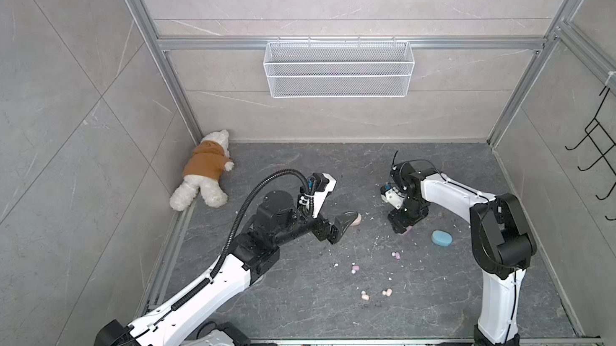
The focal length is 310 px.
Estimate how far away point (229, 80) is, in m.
1.055
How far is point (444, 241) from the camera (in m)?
0.935
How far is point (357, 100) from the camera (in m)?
1.117
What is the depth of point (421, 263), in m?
0.912
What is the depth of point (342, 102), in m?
1.124
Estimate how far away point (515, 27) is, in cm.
92.2
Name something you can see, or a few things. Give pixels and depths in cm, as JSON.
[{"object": "black wire hook rack", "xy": [595, 130], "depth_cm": 78.5}, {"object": "white wire mesh basket", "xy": [394, 61], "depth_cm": 94.1}]
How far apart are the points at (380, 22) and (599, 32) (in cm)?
56.6
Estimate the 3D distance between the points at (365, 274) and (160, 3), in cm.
97.1
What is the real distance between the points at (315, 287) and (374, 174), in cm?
45.7
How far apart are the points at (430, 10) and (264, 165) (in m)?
0.752
